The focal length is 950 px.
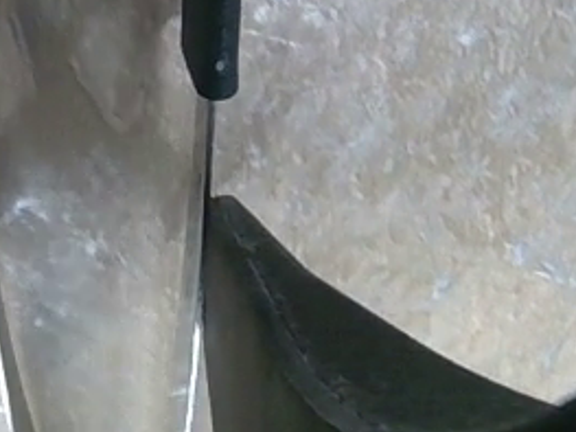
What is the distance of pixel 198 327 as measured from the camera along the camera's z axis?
172 millimetres

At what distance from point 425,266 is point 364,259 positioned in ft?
0.039

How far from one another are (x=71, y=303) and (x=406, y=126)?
0.064m

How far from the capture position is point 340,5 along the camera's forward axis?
0.150 metres

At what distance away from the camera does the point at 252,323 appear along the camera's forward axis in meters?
0.098

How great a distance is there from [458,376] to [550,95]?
0.312 feet

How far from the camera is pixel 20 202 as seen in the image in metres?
0.150

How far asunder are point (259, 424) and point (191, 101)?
2.71 inches

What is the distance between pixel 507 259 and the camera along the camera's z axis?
0.184 metres

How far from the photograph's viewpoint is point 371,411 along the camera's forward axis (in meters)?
0.073

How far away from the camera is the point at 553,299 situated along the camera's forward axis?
0.191m

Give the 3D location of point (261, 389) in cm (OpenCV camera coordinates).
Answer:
(-0.3, 1.6, 9.1)

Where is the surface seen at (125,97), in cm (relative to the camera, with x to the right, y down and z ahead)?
(-2.5, -1.8, 14.6)

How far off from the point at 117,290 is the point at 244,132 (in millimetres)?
35

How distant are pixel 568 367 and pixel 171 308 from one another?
0.081 m

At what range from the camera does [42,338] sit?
163 mm

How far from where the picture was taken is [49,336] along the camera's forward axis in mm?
163

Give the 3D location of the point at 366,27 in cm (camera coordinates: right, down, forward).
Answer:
(1.2, -3.0, 15.3)
